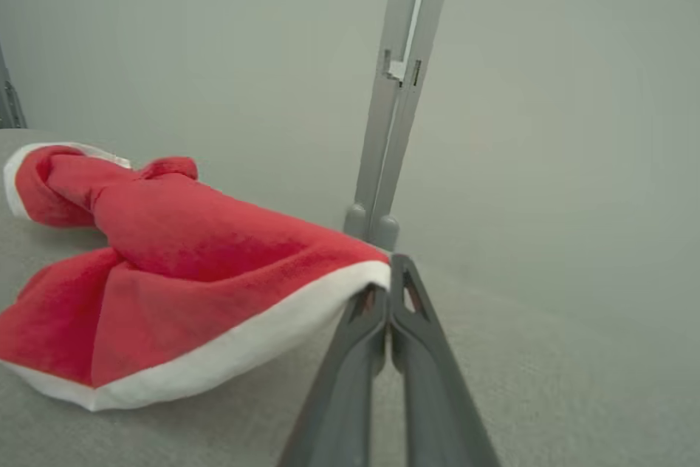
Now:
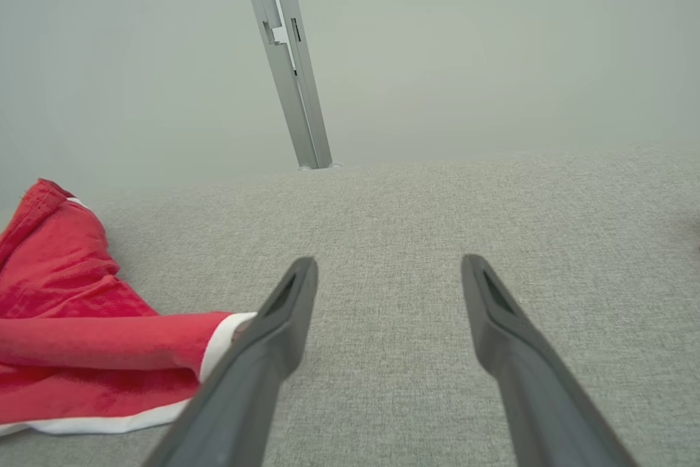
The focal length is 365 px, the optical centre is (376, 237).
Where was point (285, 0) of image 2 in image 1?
[419, 39]
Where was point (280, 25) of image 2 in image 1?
[401, 60]
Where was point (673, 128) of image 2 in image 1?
out of view
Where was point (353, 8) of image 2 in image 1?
[487, 78]
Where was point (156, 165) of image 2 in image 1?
[213, 135]
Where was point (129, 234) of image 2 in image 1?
hidden
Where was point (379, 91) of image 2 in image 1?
[473, 171]
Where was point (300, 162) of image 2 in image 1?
[357, 197]
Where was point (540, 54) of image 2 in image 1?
[667, 215]
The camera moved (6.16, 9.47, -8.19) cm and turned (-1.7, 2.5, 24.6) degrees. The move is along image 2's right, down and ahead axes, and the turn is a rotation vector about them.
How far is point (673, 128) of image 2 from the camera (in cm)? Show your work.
Same point in image 1: out of view, so can't triangulate
Depth by eye ≈ 63.5 cm
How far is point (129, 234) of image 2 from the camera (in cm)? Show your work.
Same point in image 1: hidden, so can't triangulate
Depth by eye ≈ 34.2 cm
